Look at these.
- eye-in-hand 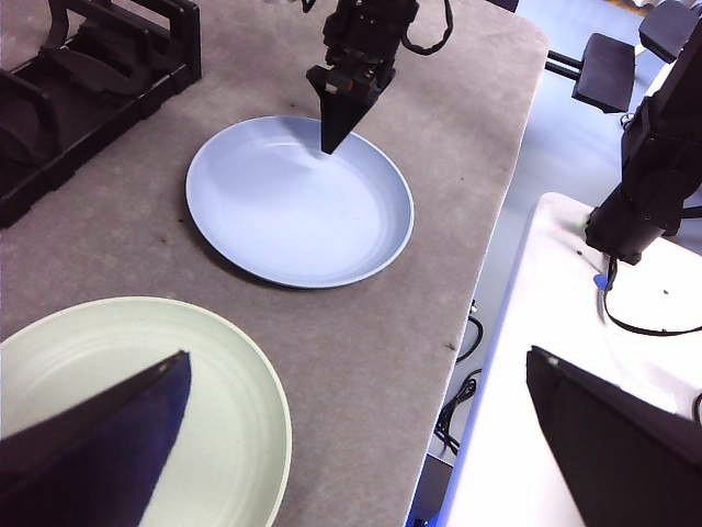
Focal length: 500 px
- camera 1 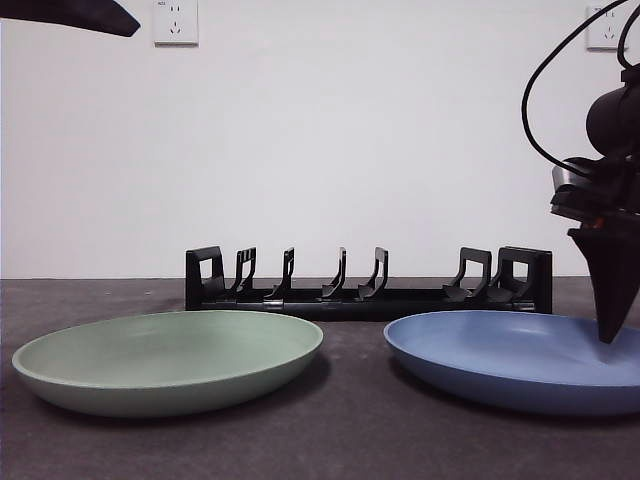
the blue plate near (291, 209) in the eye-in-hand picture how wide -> 7.9 inches
